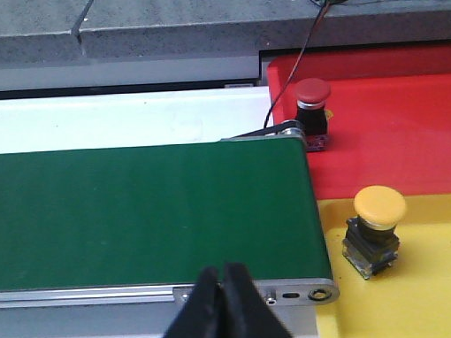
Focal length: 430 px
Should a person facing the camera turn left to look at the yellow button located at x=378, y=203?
Yes.

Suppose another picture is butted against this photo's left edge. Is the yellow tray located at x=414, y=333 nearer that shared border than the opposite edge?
No.

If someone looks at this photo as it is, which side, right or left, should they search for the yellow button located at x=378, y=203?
Right.

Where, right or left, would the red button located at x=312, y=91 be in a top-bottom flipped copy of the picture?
Right.

